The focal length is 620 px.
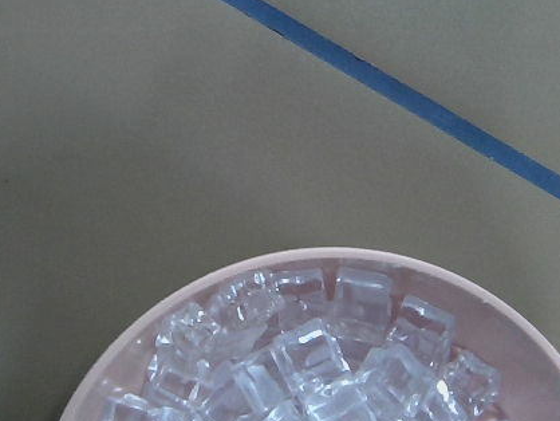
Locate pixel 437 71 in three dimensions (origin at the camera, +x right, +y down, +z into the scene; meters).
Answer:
(0.077, -0.068, 0.307)

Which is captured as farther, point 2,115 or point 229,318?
point 2,115

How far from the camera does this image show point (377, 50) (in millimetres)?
303

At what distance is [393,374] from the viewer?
0.264 m

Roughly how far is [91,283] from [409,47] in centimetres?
19.4

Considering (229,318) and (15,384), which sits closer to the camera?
(229,318)

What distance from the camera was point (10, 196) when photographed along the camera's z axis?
294 millimetres

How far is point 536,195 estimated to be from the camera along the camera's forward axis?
12.48 inches

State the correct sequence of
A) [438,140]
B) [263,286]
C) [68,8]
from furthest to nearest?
1. [438,140]
2. [68,8]
3. [263,286]

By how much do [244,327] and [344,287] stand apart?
4.5 cm

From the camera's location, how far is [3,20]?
286 mm

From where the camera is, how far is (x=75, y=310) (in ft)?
0.989

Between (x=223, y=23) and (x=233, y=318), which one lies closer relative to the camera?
(x=233, y=318)

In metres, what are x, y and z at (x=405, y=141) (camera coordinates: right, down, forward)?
(0.061, -0.034, 0.308)

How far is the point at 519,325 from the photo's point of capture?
0.220 m

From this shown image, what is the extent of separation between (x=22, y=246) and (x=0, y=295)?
0.088 feet

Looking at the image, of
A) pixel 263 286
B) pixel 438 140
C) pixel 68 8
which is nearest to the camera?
pixel 263 286

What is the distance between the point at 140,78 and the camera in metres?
0.294

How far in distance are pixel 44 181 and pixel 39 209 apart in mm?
14

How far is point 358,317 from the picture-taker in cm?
26.6

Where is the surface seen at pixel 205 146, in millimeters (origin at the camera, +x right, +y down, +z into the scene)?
(-36, -31, 300)

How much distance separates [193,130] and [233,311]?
0.092 metres

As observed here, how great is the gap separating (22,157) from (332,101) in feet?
0.507
